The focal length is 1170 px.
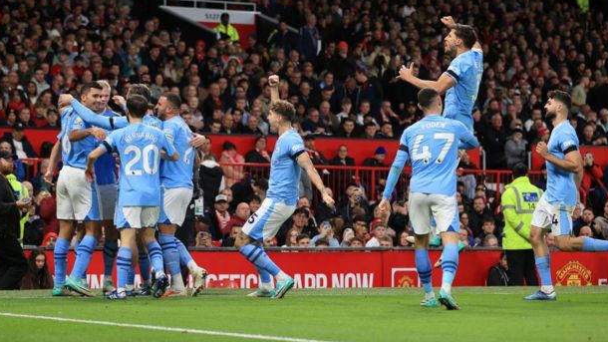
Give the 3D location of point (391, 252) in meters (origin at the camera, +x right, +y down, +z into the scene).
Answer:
(1.49, 1.40, 19.96)

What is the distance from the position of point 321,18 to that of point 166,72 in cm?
650

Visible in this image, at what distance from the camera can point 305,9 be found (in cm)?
2903

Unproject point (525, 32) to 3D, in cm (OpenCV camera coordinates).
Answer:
(634, -396, 3332)

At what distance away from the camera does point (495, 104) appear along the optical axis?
26610 millimetres

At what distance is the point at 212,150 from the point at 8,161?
6.18 meters

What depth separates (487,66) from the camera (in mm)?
30045

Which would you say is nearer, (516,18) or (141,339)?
(141,339)

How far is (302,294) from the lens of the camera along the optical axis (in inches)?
569

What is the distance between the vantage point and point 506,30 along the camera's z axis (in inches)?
1286

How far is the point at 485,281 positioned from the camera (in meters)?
20.8

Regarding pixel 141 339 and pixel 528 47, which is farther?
pixel 528 47

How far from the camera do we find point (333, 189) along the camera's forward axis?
2234cm

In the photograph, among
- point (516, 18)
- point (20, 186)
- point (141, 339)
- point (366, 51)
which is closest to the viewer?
point (141, 339)

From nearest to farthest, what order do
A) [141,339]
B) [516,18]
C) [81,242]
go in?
[141,339] → [81,242] → [516,18]

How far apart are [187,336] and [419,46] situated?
2172cm

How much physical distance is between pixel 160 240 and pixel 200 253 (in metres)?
4.73

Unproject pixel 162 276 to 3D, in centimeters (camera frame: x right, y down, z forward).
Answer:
(-154, 115, 1276)

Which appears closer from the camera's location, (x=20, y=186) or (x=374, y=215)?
(x=20, y=186)

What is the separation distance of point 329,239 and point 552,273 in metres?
4.29

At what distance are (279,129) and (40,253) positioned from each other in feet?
18.1

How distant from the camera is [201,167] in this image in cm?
2038

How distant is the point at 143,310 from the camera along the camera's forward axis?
1116cm
